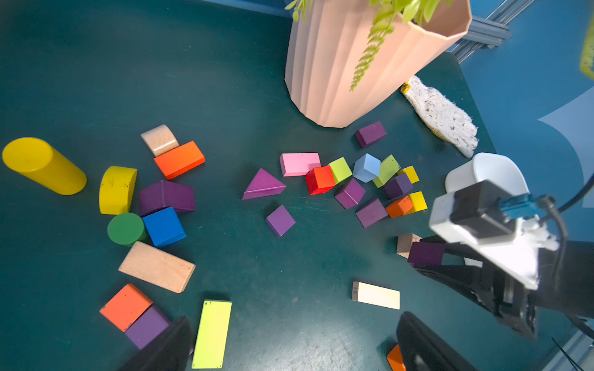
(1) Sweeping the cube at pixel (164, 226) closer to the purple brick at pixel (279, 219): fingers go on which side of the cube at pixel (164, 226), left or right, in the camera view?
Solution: left
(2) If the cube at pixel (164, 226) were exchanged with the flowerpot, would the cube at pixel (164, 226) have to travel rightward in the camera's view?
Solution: yes
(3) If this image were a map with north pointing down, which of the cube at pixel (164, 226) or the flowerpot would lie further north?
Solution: the cube
